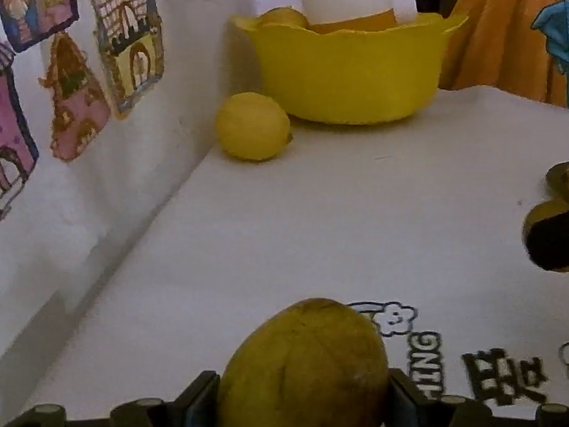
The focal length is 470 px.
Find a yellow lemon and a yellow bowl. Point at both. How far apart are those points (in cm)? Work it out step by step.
Yellow lemon: at (252, 122), depth: about 34.0 cm
Yellow bowl: at (343, 77), depth: about 35.6 cm
Difference across the image: about 8.4 cm
Depth difference = 35.6 - 34.0 = 1.6 cm
Total distance = sqrt(difference across the image^2 + depth difference^2) = sqrt(8.4^2 + 1.6^2) = 8.6 cm
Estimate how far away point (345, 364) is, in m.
0.123
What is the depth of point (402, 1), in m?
0.404
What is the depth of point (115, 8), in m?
0.214
